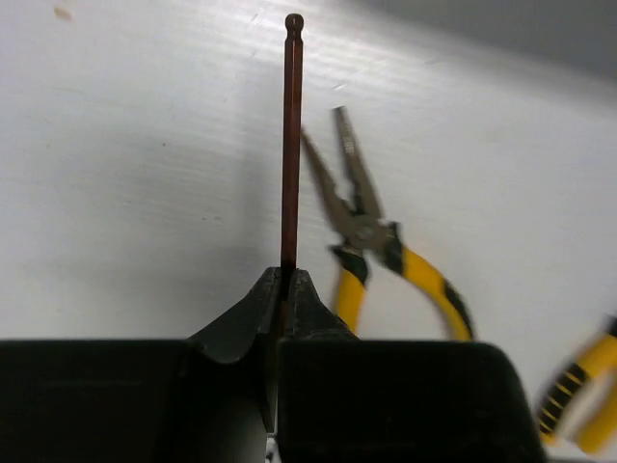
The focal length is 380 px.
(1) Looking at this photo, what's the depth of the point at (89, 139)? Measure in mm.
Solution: 172 millimeters.
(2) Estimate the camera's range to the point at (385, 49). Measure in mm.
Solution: 172 millimeters.
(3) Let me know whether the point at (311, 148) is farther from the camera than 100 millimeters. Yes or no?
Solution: Yes.
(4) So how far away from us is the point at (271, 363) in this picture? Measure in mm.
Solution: 94 millimeters.
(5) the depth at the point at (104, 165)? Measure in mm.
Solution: 176 millimeters.
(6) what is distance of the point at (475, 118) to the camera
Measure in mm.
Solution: 186 millimeters.
